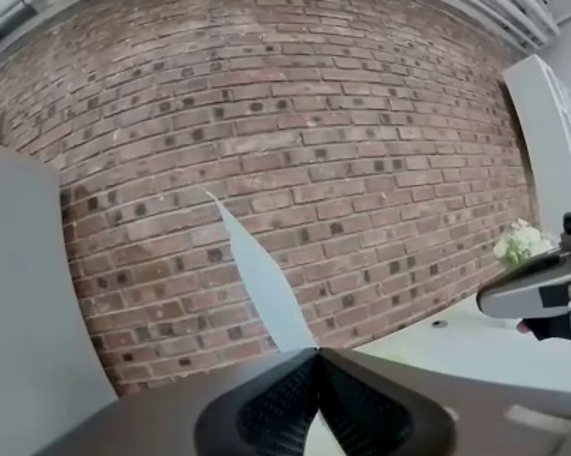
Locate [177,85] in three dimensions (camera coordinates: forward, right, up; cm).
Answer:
(61.1, -35.9, 46.1)

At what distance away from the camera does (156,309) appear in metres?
0.572

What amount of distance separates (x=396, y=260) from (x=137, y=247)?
2.697 feet

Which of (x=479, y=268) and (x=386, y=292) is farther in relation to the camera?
(x=479, y=268)

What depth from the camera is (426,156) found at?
706mm

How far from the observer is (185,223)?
596mm

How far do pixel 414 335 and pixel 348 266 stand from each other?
1.123ft

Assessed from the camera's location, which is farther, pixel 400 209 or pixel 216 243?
pixel 400 209

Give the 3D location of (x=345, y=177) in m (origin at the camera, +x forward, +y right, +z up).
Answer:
(0.658, 0.188, 0.166)

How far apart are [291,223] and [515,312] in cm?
55.8

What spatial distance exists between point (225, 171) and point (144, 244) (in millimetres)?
314

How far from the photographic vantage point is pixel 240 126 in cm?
62.8

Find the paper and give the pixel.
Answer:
(256, 274)

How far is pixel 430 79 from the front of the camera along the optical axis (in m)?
0.739

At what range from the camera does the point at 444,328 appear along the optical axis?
0.552 m

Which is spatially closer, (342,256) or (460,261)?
(342,256)

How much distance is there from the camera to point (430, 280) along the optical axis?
2.235 feet

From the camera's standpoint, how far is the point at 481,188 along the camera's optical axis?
74.5 centimetres
